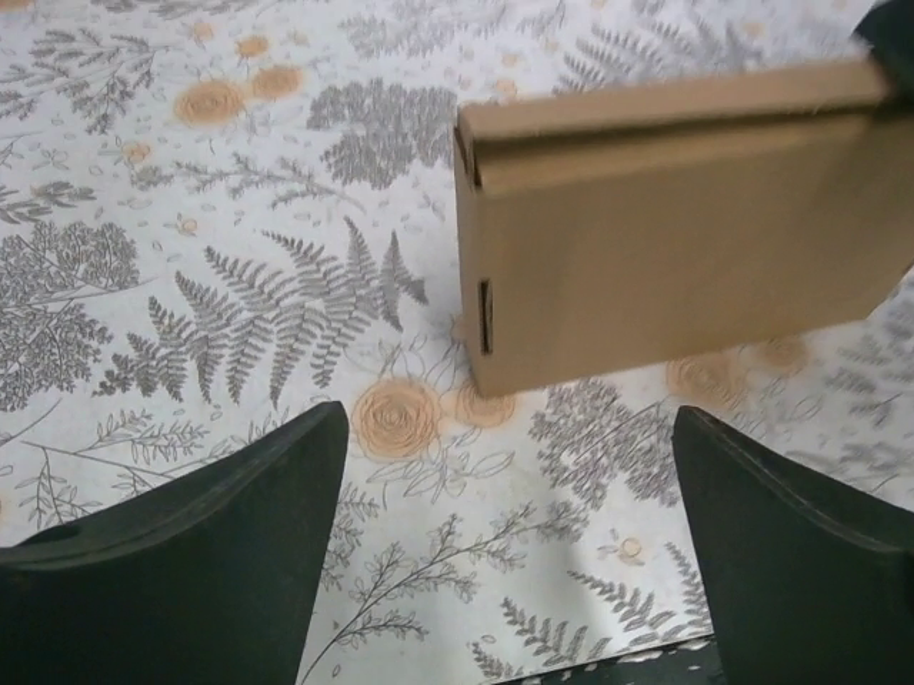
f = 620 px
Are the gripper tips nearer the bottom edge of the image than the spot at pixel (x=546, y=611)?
nope
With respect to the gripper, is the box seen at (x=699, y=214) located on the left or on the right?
right
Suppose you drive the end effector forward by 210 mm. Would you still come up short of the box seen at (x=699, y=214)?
nope
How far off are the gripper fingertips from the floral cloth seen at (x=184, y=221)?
around 26.2 cm
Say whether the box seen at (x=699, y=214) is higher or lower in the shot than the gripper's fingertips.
higher
